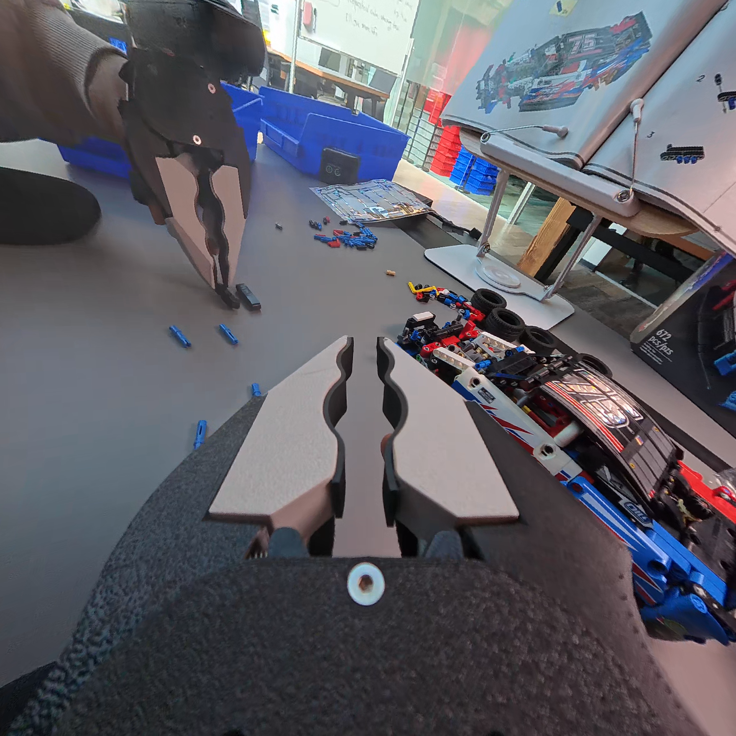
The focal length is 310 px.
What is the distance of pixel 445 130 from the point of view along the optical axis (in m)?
4.626

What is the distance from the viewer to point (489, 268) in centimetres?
50.1

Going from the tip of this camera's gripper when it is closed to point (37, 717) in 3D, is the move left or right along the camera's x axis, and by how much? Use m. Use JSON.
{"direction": "left", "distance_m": 0.042}

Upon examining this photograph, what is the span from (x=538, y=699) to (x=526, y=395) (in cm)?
20.1

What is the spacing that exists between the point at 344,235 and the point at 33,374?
37.7cm

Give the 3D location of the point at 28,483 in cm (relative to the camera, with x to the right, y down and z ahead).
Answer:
(-16.8, 5.7, 15.3)

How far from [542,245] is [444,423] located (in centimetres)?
277.4

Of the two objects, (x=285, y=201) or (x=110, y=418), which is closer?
(x=110, y=418)

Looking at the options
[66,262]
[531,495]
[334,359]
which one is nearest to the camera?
[531,495]

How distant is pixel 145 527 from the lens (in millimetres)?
61

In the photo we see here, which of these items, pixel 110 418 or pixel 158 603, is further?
pixel 110 418

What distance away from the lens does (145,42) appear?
207 millimetres

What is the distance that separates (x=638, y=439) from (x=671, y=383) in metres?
0.312

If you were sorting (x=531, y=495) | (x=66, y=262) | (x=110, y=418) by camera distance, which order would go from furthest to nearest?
(x=66, y=262) → (x=110, y=418) → (x=531, y=495)

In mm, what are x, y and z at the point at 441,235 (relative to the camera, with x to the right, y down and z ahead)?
(141, -255, 597)

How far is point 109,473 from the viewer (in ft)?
0.543

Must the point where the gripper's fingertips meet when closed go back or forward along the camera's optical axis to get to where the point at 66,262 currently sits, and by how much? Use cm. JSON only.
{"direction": "forward", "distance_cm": 11.9}

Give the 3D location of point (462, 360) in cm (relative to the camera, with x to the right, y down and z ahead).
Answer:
(7.7, -0.6, 25.1)

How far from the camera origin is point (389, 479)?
2.89 inches

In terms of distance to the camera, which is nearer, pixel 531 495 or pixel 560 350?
pixel 531 495

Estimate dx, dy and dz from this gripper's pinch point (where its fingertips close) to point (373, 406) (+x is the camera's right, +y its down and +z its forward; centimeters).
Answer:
(0.4, 4.6, 9.5)

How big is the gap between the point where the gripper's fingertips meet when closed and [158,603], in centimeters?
12.0

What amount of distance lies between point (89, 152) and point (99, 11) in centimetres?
244.9

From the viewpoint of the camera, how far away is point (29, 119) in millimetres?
255

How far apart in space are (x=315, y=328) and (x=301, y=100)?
2.420ft

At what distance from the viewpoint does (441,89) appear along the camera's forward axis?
4.385 m

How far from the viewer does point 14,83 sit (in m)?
0.234
